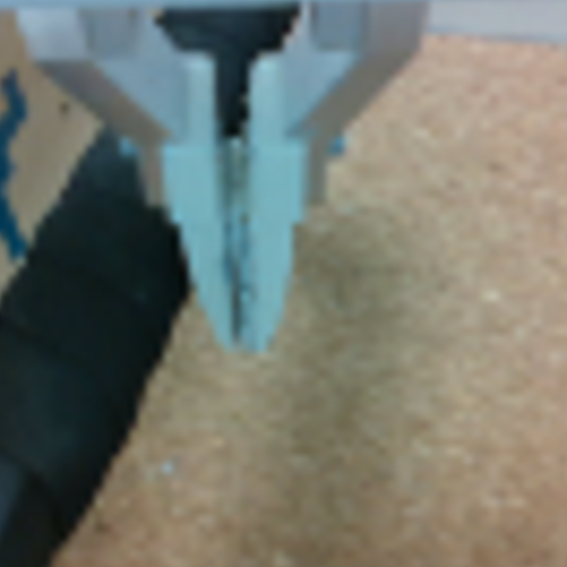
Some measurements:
> What distance separates point x=210, y=390 from the camera? [inches]
13.3 inches
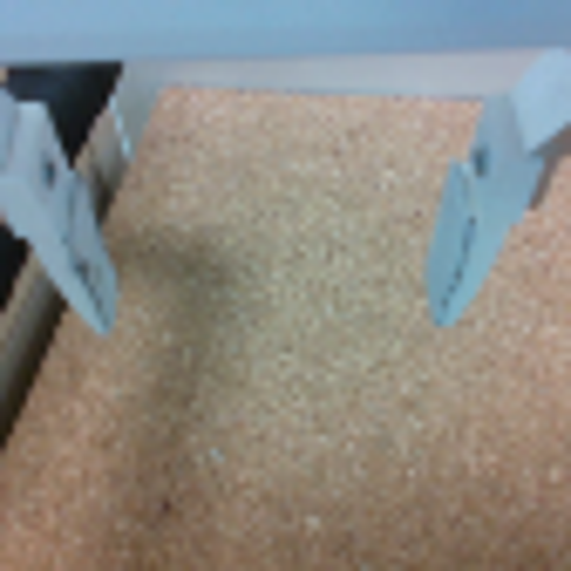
> What distance separates point x=254, y=207 from the camera? [inches]
16.0 inches
